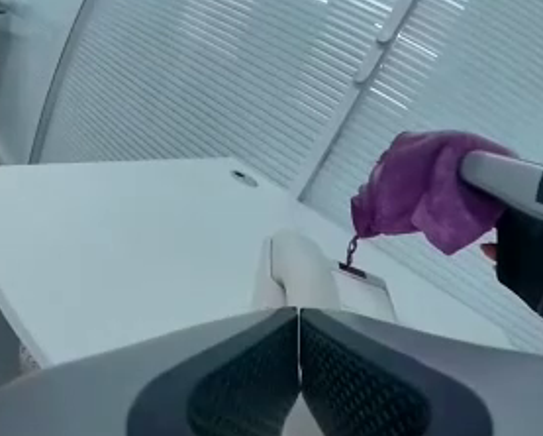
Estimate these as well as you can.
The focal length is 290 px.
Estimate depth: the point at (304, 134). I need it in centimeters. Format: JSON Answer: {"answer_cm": 69.2}
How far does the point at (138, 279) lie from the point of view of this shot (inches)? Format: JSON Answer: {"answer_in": 10.3}
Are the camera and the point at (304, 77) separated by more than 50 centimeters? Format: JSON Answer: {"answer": true}
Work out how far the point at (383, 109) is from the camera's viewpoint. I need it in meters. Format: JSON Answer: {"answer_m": 0.625}
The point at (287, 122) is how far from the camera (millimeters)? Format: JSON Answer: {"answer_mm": 702}
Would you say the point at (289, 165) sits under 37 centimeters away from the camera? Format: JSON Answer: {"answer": false}
